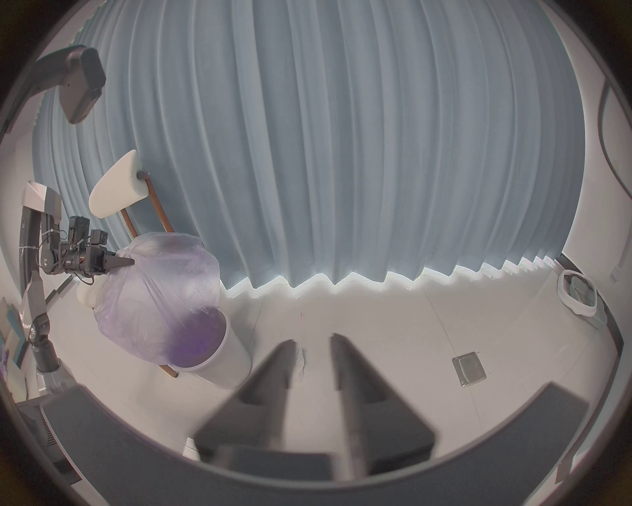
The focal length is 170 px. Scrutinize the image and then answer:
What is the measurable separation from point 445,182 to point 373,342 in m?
0.713

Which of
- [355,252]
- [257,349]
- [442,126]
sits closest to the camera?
[442,126]

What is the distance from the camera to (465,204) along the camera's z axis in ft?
1.931

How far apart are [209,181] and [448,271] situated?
1.398 meters

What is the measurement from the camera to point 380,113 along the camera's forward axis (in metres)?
0.468

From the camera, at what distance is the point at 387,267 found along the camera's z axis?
86.8 centimetres

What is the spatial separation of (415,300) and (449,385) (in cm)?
45.5

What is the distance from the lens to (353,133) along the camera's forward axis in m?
0.562

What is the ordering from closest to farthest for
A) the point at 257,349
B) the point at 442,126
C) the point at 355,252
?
the point at 442,126 < the point at 257,349 < the point at 355,252

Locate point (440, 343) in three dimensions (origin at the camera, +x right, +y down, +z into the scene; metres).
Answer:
(0.528, 0.377, 0.567)

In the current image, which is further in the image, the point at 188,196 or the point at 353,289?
the point at 353,289

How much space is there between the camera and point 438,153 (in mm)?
488

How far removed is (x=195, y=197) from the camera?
692 millimetres

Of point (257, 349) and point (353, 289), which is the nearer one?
point (257, 349)

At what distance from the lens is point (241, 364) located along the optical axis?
48.9cm

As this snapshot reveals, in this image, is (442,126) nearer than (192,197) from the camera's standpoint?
Yes

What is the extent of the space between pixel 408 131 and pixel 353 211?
40.4cm

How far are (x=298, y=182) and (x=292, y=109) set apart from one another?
278mm

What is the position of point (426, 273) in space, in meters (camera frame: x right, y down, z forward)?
(0.700, 0.128, 0.964)

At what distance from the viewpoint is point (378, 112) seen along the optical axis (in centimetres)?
46.9

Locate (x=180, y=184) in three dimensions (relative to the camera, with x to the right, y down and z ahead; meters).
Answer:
(-0.641, -0.326, 0.644)

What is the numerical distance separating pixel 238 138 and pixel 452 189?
2.904ft

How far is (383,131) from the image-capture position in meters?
0.502
